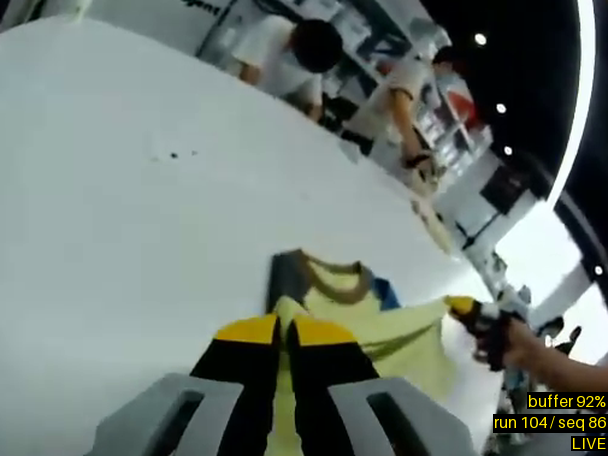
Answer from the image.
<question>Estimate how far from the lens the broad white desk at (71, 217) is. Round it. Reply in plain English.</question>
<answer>The range from the camera to the broad white desk at (71, 217) is 14 centimetres.</answer>
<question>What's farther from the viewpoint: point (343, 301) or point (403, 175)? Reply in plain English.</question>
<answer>Comparing point (403, 175) and point (343, 301), the more distant object is point (403, 175).</answer>
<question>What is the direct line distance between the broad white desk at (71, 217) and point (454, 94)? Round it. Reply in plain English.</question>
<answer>The actual distance between the broad white desk at (71, 217) and point (454, 94) is close to 458 centimetres.</answer>
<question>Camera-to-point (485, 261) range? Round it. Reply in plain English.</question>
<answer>Relative to the camera, point (485, 261) sits at a depth of 289 centimetres.</answer>
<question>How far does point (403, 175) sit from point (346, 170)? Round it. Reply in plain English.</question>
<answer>The distance of point (346, 170) from point (403, 175) is about 98 centimetres.</answer>
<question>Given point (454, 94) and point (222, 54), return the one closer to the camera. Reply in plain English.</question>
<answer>Weighing point (454, 94) against point (222, 54) for camera distance, the nearer is point (222, 54).</answer>
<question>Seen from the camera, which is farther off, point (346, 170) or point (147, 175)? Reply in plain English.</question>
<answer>Of point (346, 170) and point (147, 175), the camera is farther from point (346, 170).</answer>
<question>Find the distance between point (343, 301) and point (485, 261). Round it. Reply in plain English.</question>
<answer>The vector from point (343, 301) to point (485, 261) has a length of 361 centimetres.</answer>
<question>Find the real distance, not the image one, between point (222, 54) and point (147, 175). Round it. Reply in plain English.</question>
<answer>The segment joining point (222, 54) and point (147, 175) has a length of 168 centimetres.</answer>
